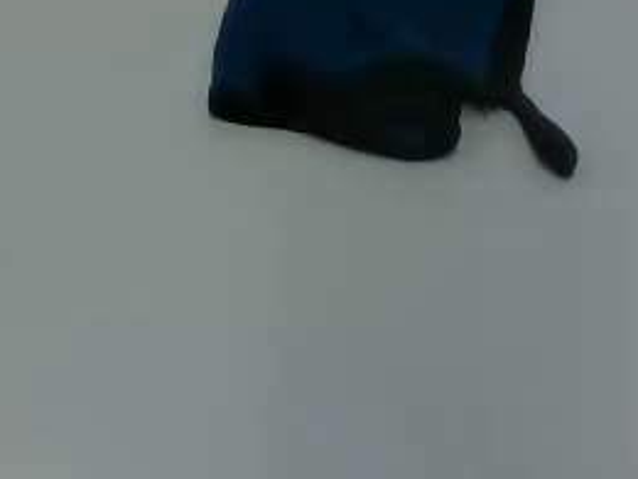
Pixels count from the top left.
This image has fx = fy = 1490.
### Need depth of pixel (435, 62) from the camera. Measure in centimetres. No need to be exact. Digits only.
59

### Find the distance between pixel (541, 440) and the camera. Measure in centimetres. No need to be exact. Digits only.
52

### Compute the depth of pixel (226, 126) in camera coordinates. Measure in centimetres. No need to be exact. Digits only.
58

### camera to pixel (474, 229) distance pls
Measure in centimetres. No need to be exact. Digits only.
56

### For this image, is pixel (411, 369) less than 40 cm away from the camera?
no

### Report the depth value at pixel (303, 443). Measure in centimetres. No need to be exact. Digits only.
51

### Tell me the distance between the camera and pixel (521, 450). Measure in centimetres. No need to be exact. Digits only.
51

